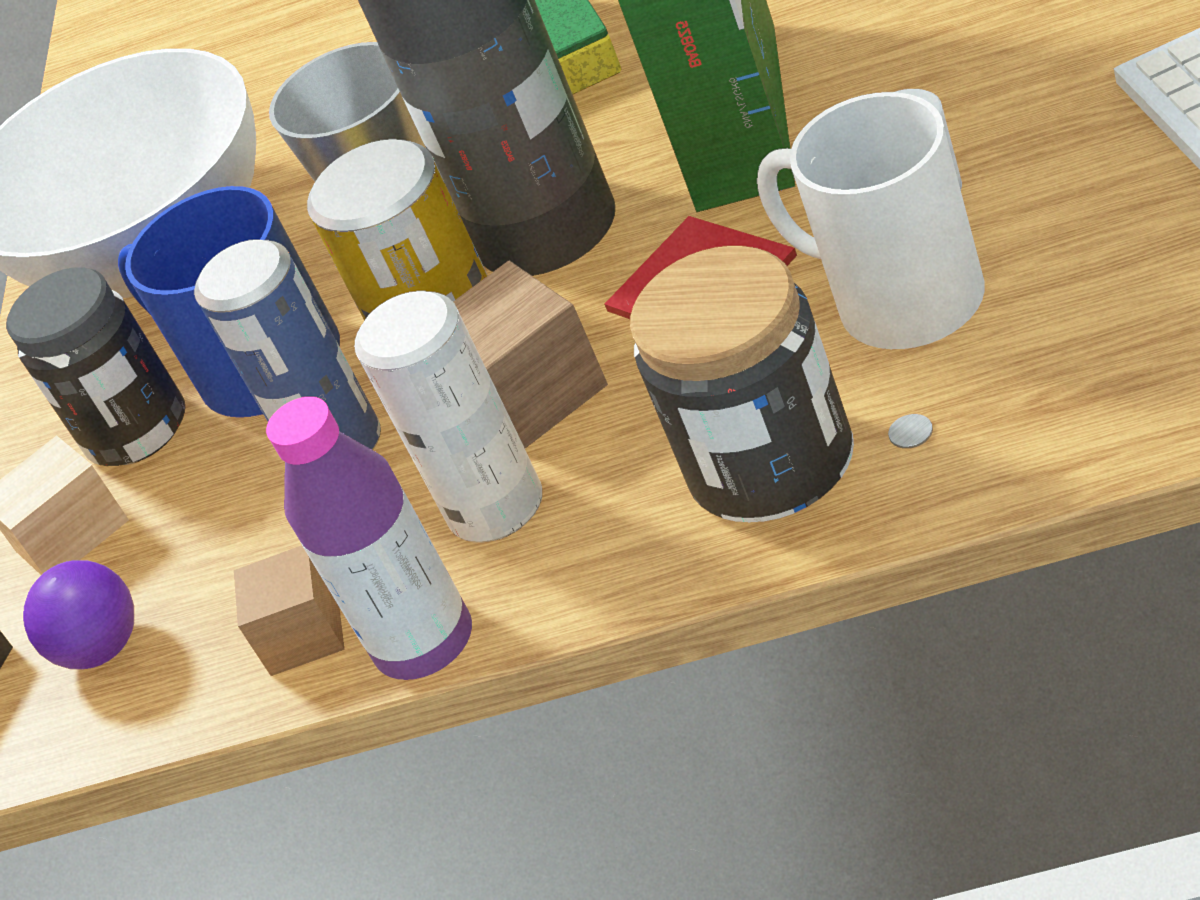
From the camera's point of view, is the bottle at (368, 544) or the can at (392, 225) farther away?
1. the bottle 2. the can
2
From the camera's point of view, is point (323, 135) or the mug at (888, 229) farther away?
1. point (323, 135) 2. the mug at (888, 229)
1
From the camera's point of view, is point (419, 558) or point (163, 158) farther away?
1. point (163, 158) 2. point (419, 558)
1
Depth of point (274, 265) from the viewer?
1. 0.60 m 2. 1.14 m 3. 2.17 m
2
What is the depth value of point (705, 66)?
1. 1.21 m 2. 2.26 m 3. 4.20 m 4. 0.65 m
1
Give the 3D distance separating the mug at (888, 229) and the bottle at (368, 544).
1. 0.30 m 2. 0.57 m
1
